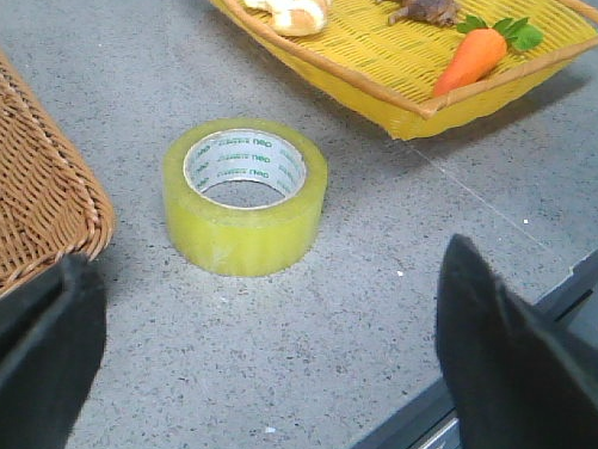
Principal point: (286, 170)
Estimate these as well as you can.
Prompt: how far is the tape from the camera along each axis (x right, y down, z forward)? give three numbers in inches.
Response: [-1.4, 1.7, 14.1]

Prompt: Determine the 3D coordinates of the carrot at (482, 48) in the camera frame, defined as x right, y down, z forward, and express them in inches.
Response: [7.0, -4.4, 21.0]

